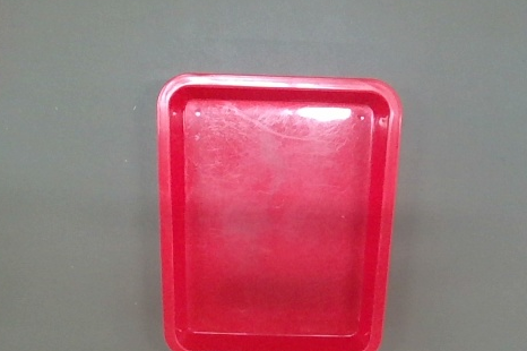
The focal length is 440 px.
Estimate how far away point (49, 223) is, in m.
0.53
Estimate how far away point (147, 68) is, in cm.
48.6
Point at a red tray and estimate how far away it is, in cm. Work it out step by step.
Position in the image: (277, 172)
Edge pixels: (160, 216), (391, 223)
Span in pixels = √((391 - 160)² + (223 - 216)²) = 231 px
True span ≈ 26.3 cm
Depth = focal length · true span / span in pixels = 440 · 26.3 / 231 = 50.1 cm
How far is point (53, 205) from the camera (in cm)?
52.2
